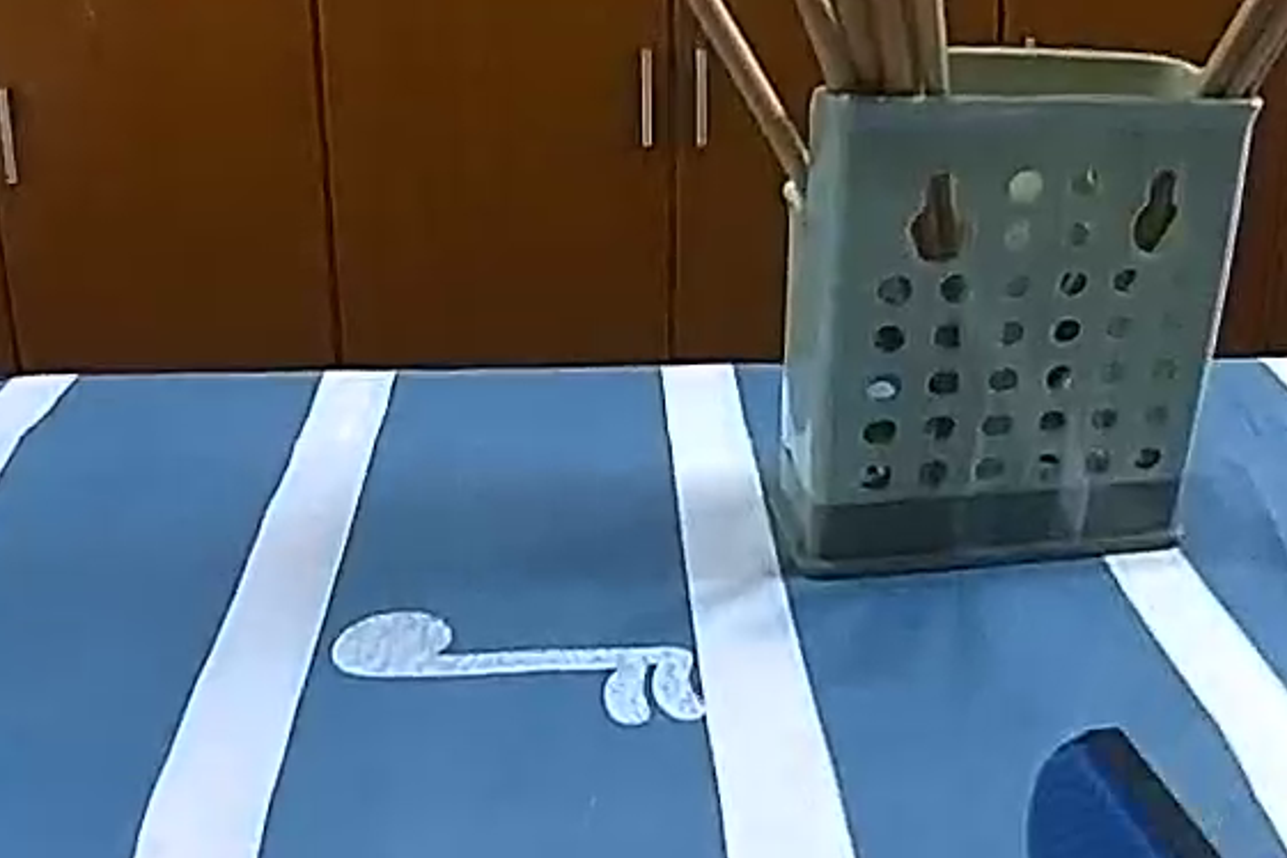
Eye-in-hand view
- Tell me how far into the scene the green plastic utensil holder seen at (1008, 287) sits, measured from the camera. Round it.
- Approximately 37cm
